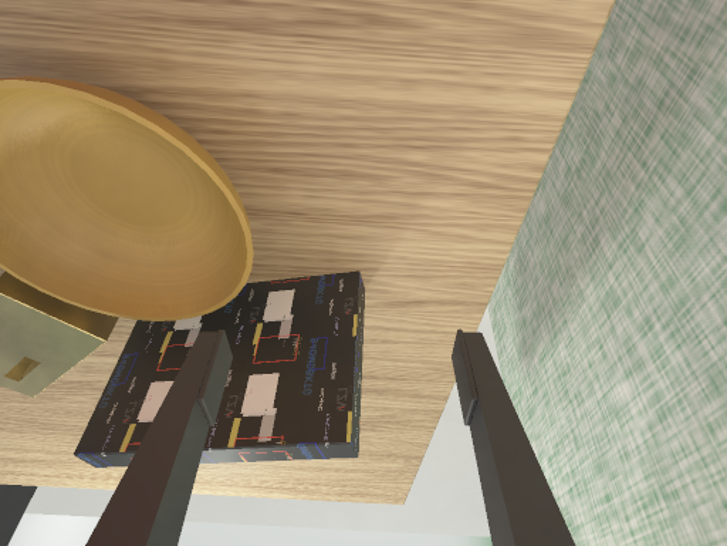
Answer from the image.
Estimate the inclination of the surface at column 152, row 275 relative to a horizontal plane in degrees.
48
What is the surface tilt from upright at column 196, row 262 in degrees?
48
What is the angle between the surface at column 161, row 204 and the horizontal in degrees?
0
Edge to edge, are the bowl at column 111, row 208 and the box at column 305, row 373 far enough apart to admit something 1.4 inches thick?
No.
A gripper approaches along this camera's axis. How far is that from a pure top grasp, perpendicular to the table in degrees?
47
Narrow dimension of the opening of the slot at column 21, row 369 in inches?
0.4
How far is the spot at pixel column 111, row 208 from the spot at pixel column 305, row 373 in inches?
5.7
